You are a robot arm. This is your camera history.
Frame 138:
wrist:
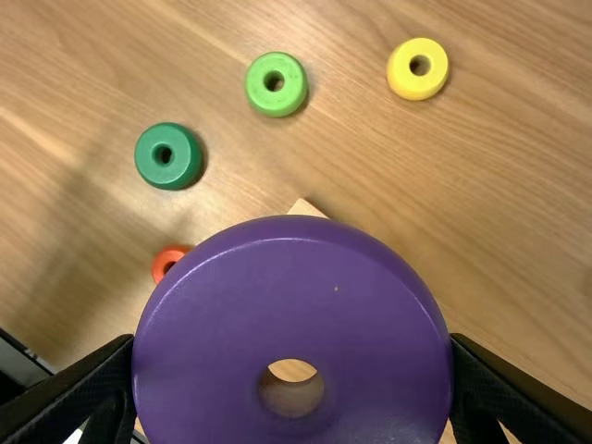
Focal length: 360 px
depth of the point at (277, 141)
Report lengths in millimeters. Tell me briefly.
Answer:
The depth is 317 mm.
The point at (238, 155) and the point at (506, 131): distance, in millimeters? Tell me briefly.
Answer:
That's roughly 229 mm.
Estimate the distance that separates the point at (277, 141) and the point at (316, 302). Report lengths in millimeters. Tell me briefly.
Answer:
Estimated: 257 mm.
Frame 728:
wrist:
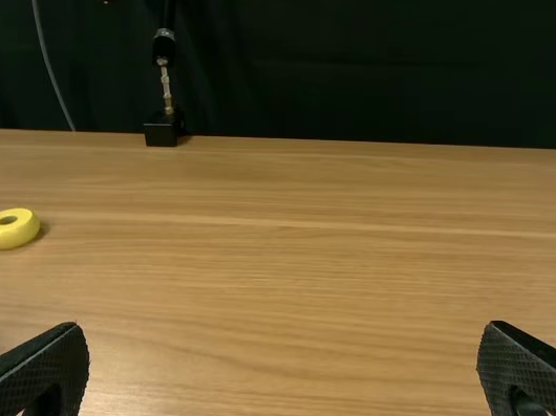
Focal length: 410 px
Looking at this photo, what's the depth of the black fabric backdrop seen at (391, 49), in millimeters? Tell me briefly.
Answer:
621 mm.
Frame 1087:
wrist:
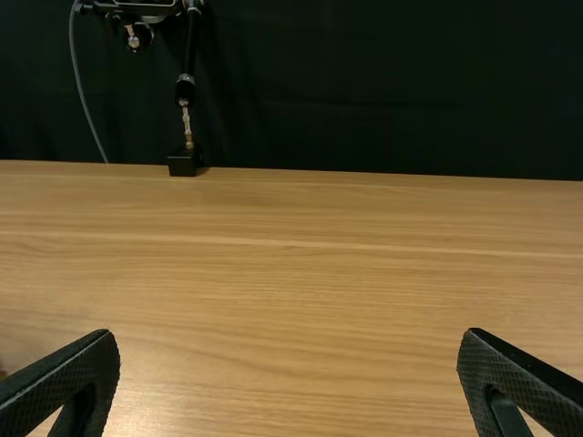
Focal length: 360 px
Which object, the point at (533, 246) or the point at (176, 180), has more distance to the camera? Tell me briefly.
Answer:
The point at (176, 180), I'd say.
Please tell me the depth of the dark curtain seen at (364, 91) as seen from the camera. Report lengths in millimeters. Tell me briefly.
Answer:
That's 631 mm.
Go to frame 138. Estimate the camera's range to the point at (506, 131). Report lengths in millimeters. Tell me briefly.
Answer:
The depth is 298 mm.
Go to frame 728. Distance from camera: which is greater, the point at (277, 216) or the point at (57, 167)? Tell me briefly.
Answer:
The point at (57, 167) is deeper.
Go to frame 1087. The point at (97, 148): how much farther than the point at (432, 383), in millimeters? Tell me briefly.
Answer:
About 473 mm further away.
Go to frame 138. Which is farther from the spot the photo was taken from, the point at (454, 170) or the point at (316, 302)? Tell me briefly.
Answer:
I'd go with the point at (454, 170).
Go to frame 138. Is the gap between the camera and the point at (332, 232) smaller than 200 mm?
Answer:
Yes
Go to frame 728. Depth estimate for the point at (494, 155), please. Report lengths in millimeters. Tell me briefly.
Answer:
I'd estimate 573 mm.
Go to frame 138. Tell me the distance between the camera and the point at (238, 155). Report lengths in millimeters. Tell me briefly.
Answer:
That's 320 mm.
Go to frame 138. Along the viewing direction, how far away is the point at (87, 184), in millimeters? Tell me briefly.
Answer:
Somewhere near 334 mm.
